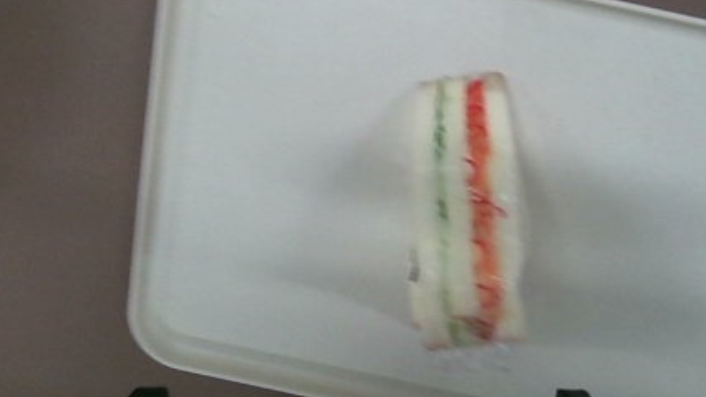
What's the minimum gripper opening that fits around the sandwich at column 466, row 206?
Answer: 5.3 centimeters
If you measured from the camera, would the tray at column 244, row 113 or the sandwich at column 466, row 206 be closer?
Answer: the sandwich
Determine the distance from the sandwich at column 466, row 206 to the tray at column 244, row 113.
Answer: 14.4 centimeters
